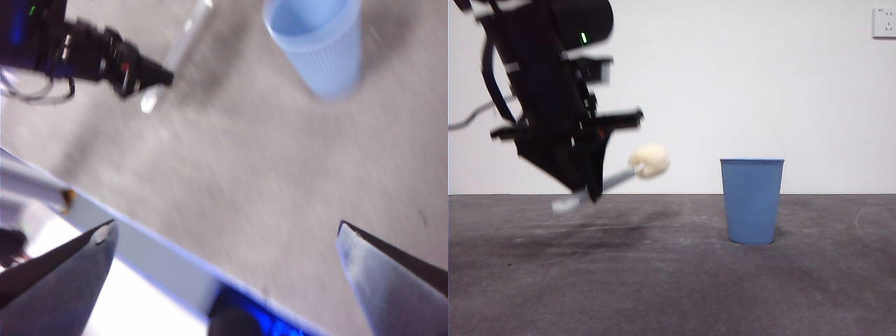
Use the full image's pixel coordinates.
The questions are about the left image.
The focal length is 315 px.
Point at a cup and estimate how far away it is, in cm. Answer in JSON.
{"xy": [319, 44], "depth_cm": 25.9}
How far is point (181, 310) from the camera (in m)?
0.366
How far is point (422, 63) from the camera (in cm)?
32.2
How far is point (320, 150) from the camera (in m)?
0.343
